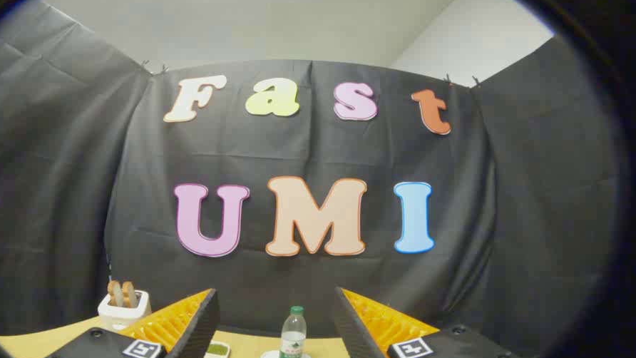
nearest to cam (the small dish located at [217, 353]|the spot at pixel [316, 284]) - The small dish located at [217, 353].
nearest to cam (the spot at pixel [113, 90]|the bottle located at [293, 336]) - The bottle located at [293, 336].
nearest to cam (the spot at pixel [171, 47]|the toaster located at [123, 314]) - The toaster located at [123, 314].
nearest to cam (the spot at pixel [143, 296]|the spot at pixel [408, 217]) - The spot at pixel [143, 296].
